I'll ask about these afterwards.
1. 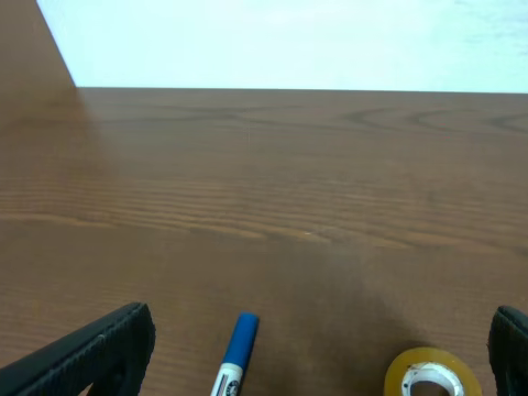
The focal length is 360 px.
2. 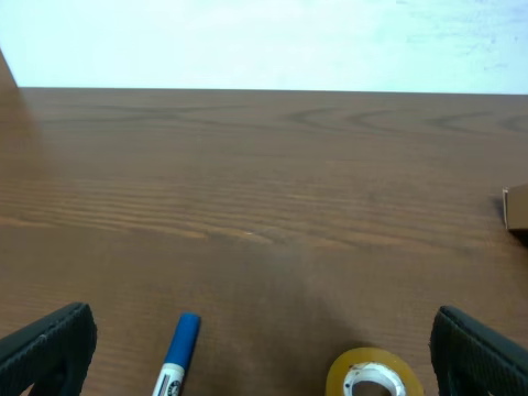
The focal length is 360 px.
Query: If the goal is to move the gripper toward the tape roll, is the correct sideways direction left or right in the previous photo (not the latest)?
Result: right
